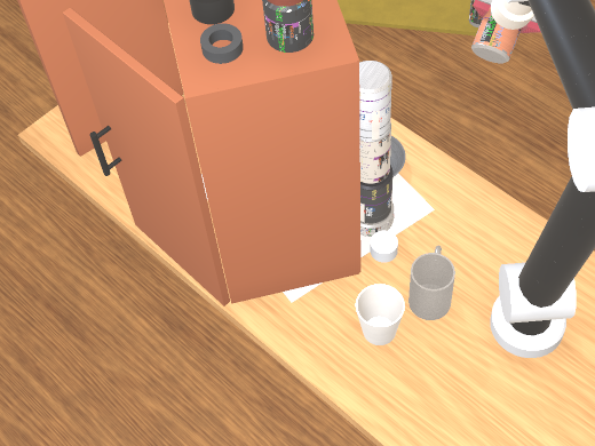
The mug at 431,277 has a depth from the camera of 5.6 feet.
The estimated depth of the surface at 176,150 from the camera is 4.5 feet.
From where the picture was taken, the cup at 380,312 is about 5.5 feet away.
